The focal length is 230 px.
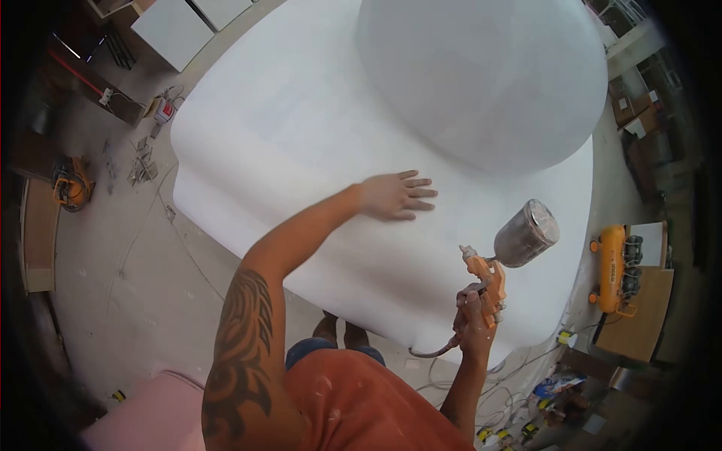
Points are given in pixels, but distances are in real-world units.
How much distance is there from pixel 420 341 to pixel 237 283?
69.0 cm

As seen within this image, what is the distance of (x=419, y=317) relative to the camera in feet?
2.12

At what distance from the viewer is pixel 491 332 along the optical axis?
295mm

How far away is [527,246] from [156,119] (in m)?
2.17

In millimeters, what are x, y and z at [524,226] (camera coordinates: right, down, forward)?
(236, 15, 263)

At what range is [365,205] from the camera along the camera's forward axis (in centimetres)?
47.8

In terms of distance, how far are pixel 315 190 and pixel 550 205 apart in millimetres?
702

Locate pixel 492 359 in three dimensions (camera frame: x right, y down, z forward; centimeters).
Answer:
(57.7, 61.3, 72.0)

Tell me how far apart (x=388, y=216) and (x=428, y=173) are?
0.520 feet

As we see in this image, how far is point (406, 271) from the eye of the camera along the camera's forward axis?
1.851ft

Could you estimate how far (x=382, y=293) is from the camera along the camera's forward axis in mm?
615

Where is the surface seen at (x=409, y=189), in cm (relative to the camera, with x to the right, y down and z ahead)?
(11.9, -6.0, 51.2)

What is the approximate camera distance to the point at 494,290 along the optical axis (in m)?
0.28

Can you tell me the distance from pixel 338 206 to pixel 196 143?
0.54m

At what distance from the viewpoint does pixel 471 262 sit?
0.34 m

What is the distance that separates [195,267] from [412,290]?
1.41m

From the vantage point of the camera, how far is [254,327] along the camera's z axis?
213mm

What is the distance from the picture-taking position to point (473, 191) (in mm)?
535
